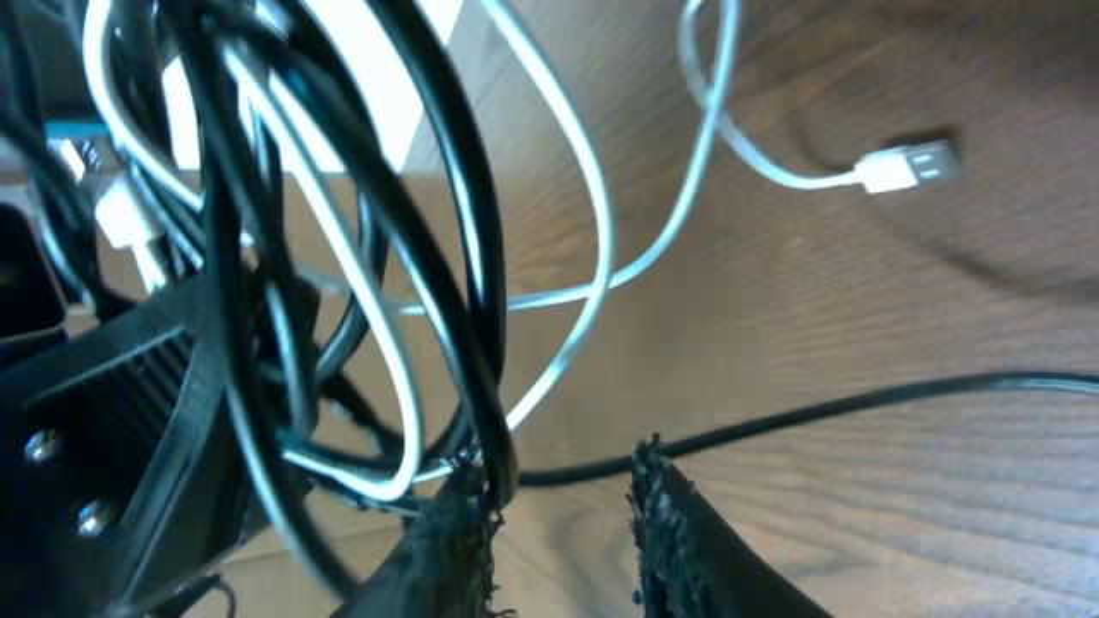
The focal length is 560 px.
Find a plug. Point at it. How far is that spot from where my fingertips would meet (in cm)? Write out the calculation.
Where the fingertips would meet: at (543, 511), depth ~ 9.5 cm
Plug: at (910, 165), depth ~ 18.3 cm
Forward = object depth - fingertip depth = 18.3 - 9.5 = 8.8 cm
Right of the fingertips ~ 12.1 cm
Down from the fingertips ~ -8.2 cm
Distance = sqrt(forward**2 + right**2 + down**2) = sqrt(8.8**2 + 12.1**2 + (-8.2)**2) = 17.1 cm
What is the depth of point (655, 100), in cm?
30.7
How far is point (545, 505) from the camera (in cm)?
49.2
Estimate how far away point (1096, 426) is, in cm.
14.6
